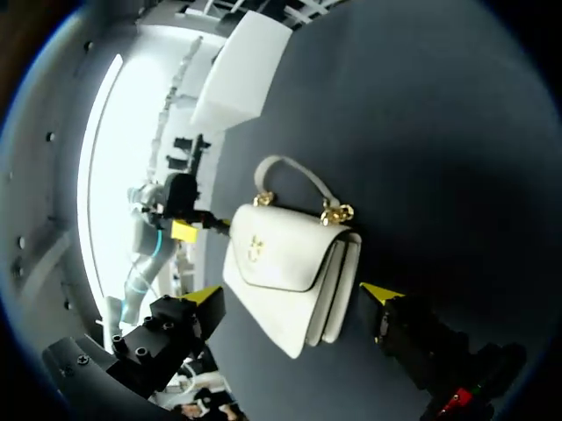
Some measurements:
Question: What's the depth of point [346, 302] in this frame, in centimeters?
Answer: Estimated at 16.9 centimeters.

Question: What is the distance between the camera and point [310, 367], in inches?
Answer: Somewhere near 7.7 inches.

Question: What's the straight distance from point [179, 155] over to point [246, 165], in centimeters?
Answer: Best guess: 183.9 centimeters.

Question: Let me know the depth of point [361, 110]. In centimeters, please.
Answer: Roughly 17.6 centimeters.

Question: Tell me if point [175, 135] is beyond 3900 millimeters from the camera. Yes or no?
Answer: No.

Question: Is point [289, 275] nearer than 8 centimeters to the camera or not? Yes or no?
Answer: No.

